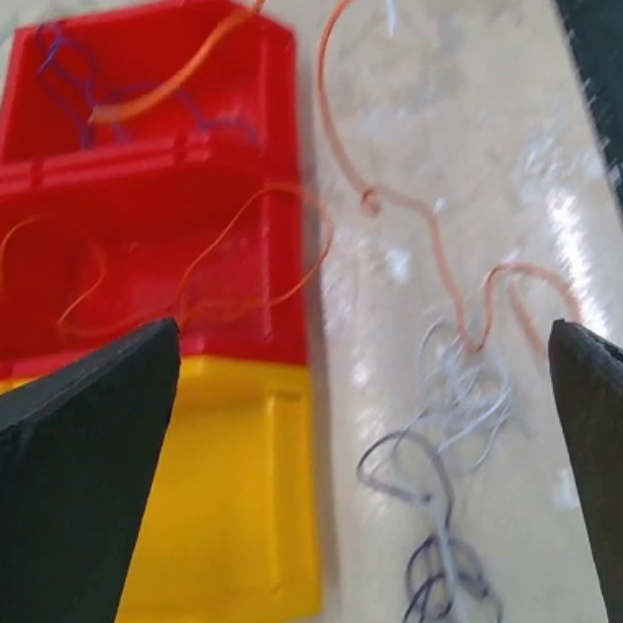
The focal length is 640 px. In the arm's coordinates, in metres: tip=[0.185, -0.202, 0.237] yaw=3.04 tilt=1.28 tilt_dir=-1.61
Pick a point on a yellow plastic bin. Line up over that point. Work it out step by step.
Yellow plastic bin: pixel (225, 553)
Going straight down, the gripper lands at: (457, 450)
Gap right in the image ≈ -0.126 m
Gap up in the image ≈ -0.052 m
Image right, in the arm's axes = (cos(yaw), sin(yaw)) = (cos(3.04), sin(3.04)) = (-0.995, 0.101)
Image up, in the arm's axes = (-sin(yaw), cos(yaw)) = (-0.101, -0.995)
Move = gap right × image right + gap up × image up = -0.126 × (-0.995, 0.101) + (-0.052) × (-0.101, -0.995) = (0.131, 0.039) m
New position = tip + move = (0.185, -0.202) + (0.131, 0.039) = (0.316, -0.163) m
Length of the move = √(0.131² + 0.039²) = 0.137 m
Lined up already (within 0.02 m)? 0.137 ≥ 0.02, so no
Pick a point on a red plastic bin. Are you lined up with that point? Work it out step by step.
Red plastic bin: pixel (72, 64)
Going straight down, the gripper lands at: (457, 450)
Gap right in the image ≈ -0.249 m
Gap up in the image ≈ 0.251 m
Image right, in the arm's axes = (cos(yaw), sin(yaw)) = (cos(3.04), sin(3.04)) = (-0.995, 0.101)
Image up, in the arm's axes = (-sin(yaw), cos(yaw)) = (-0.101, -0.995)
Move = gap right × image right + gap up × image up = -0.249 × (-0.995, 0.101) + 0.251 × (-0.101, -0.995) = (0.222, -0.275) m
New position = tip + move = (0.185, -0.202) + (0.222, -0.275) = (0.407, -0.477) m
Length of the move = √(0.222² + (-0.275)²) = 0.353 m
Lined up (within 0.02 m)? 0.353 ≥ 0.02, so no
